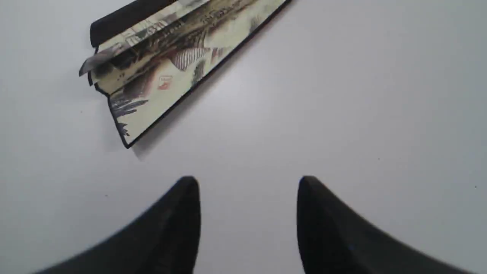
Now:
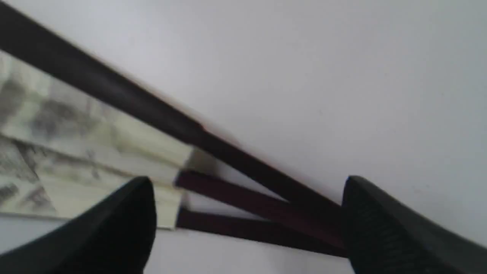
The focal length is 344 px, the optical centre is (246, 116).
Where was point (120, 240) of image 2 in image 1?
on the gripper
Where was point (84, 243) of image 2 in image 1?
on the gripper
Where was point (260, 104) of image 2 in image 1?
out of view
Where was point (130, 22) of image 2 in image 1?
out of view
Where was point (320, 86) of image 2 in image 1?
out of view
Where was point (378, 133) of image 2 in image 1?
out of view
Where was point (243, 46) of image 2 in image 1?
out of view
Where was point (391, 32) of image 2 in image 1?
out of view
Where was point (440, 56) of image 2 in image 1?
out of view
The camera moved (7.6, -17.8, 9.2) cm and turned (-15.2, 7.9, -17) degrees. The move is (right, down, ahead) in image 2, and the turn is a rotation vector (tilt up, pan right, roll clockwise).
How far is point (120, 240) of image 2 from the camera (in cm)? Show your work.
In image 1: it moves with the camera, so can't triangulate
Depth: about 9.1 cm
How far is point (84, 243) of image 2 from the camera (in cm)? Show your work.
In image 1: it moves with the camera, so can't triangulate
Depth: about 7.3 cm
